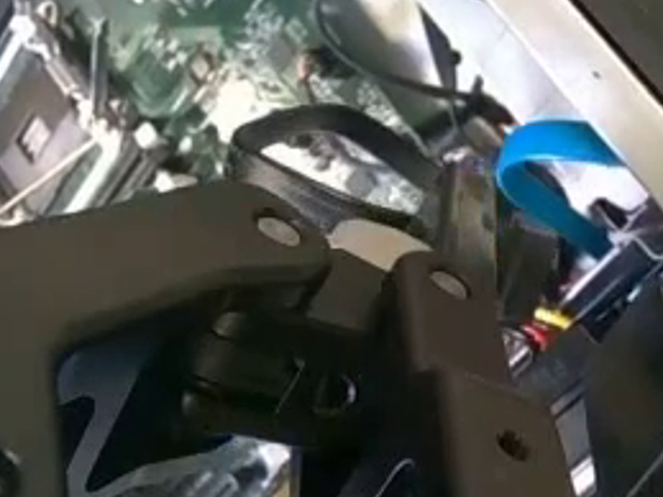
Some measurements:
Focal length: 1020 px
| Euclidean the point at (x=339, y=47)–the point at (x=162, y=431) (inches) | 11 |
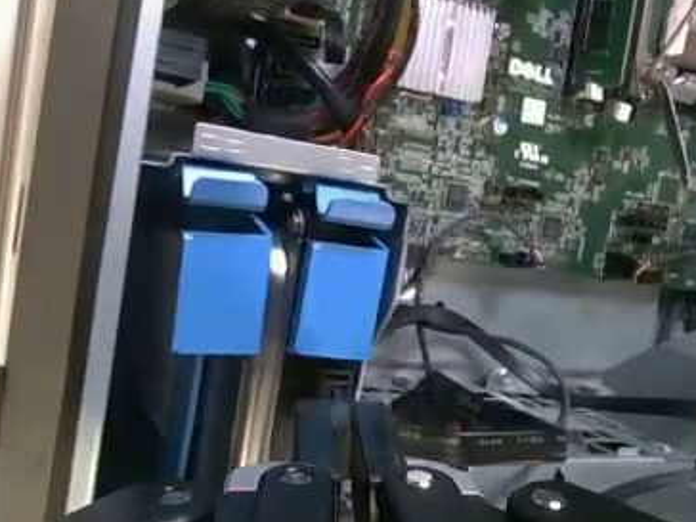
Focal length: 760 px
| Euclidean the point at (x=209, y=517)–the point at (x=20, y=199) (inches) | 9 |
